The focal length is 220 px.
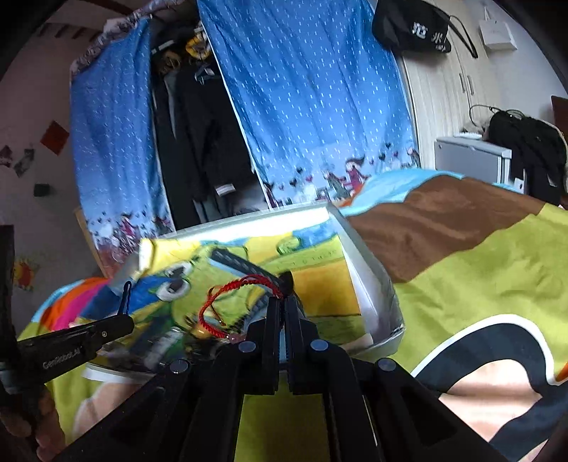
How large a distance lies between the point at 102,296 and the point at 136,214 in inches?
30.99

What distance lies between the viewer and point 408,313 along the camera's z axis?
0.565 feet

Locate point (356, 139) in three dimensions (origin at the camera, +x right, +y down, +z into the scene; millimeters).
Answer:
(272, -385, 677)

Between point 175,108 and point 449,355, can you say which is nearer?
point 449,355

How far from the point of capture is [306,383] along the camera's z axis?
64 millimetres

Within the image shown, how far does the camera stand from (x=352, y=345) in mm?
125

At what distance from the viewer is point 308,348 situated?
7.8 centimetres

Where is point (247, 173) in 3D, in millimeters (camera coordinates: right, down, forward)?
(-151, -337, 945)

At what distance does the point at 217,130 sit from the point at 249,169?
24.4 centimetres

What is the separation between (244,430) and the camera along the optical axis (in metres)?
0.124

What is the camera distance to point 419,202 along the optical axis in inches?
11.49

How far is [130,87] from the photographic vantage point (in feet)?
1.876

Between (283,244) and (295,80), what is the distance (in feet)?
2.237

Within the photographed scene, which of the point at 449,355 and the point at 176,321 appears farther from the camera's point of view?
the point at 176,321

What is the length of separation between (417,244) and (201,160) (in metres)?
0.810

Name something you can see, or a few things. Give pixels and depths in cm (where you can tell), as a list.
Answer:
- red cord bracelet [234, 302]
- open bedspread [479, 256]
- tray [369, 284]: 19.5 cm

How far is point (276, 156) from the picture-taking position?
0.741 meters

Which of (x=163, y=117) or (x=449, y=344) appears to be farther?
(x=163, y=117)
